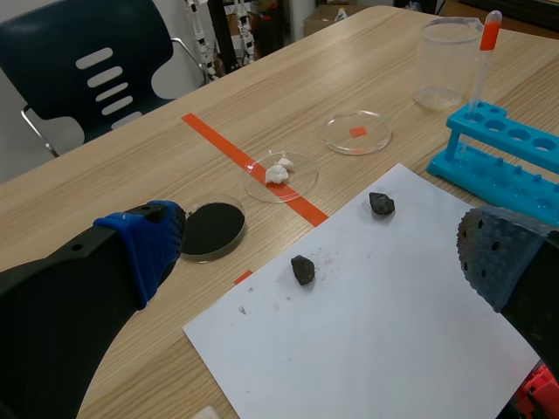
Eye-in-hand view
Camera-to-surface at (362, 85) range (mm)?
Answer:
545
Is the surface at (209, 85) at less than 1000 mm from the camera? Yes or no?
Answer:
yes
How far is the surface at (64, 20) from where the picture was taken (mm)?
Answer:
899
Quick one: how much further out is the surface at (200, 74) than the surface at (141, 120) (mm)?
Answer:
1536
